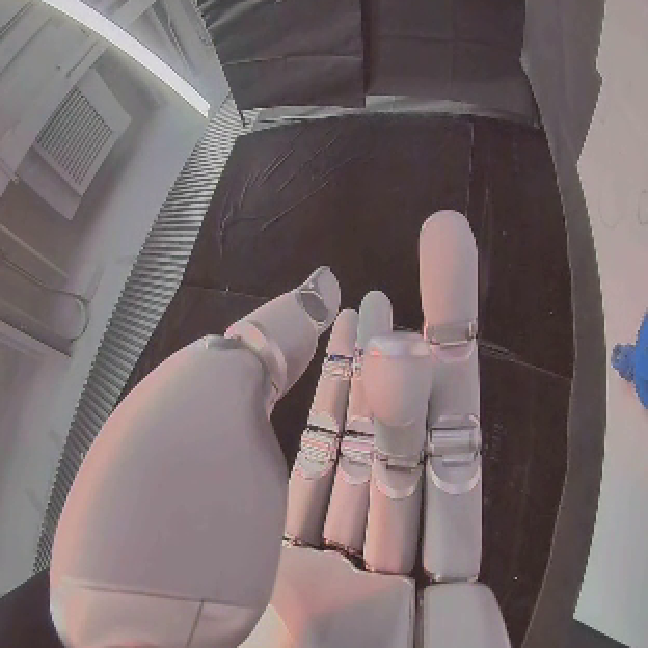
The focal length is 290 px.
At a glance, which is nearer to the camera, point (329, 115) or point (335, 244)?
point (335, 244)

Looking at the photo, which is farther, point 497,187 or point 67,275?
point 67,275

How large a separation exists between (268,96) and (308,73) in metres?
0.24

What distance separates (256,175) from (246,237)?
28.0 cm

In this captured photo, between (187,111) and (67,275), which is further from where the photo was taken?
(187,111)

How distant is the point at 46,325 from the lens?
117.9cm

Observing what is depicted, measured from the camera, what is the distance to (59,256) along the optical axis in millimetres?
1246

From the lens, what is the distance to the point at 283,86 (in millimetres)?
1150

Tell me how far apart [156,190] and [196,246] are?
2.713 ft

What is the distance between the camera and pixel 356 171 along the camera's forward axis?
3.374 ft

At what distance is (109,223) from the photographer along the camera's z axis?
4.803ft

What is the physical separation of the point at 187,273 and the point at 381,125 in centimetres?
95.3

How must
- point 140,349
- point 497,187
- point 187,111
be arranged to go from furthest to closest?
point 187,111 → point 140,349 → point 497,187

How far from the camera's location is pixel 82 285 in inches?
53.15

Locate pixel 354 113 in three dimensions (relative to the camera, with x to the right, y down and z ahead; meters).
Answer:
(0.155, -0.737, 1.146)

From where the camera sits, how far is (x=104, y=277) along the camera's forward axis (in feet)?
4.69

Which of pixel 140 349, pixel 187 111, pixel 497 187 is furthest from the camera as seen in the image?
pixel 187 111

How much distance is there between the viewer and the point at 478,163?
90.3 cm

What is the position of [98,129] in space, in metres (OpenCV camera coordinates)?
(-1.434, -1.145, 1.378)

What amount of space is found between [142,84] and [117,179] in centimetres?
72.9

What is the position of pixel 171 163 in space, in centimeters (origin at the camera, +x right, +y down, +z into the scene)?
(-100.2, -94.0, 168.1)

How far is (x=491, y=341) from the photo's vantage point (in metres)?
0.73

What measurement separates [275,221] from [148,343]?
2.312 ft
